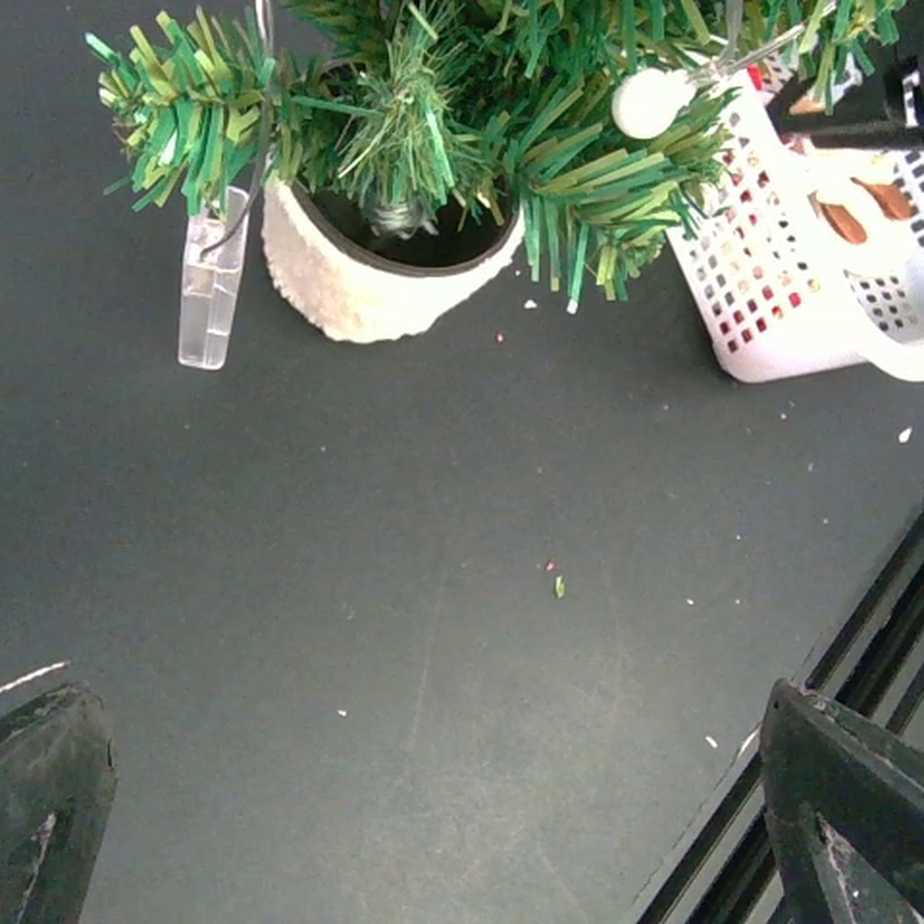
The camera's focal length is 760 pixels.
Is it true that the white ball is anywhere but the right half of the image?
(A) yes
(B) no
B
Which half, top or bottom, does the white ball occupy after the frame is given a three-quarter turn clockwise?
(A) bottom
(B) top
B
